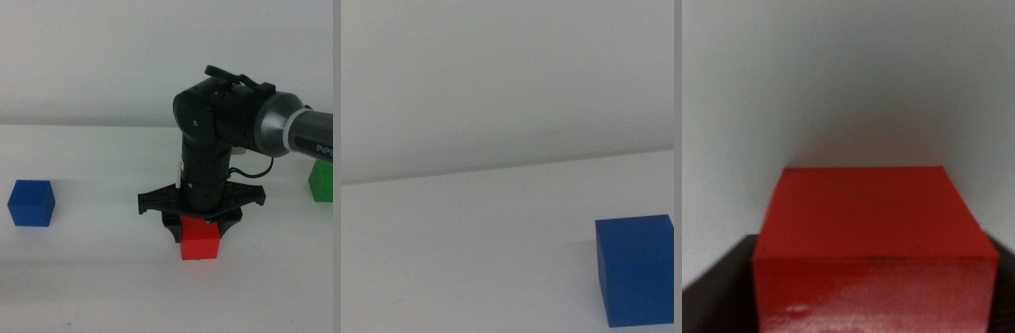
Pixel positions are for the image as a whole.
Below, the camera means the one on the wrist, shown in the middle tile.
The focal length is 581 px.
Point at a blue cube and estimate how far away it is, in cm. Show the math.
Pixel: (642, 270)
Opposite edges: (639, 216), (647, 323)
Apparent size = sqrt((647 - 639)^2 + (323 - 216)^2) = 107 px
Actual size ≈ 6.9 cm
Depth = focal length * actual size / apparent size = 581 * 6.9 / 107 = 37.5 cm
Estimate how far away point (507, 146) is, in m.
0.641
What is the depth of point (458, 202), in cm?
54.4
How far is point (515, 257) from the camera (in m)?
0.456
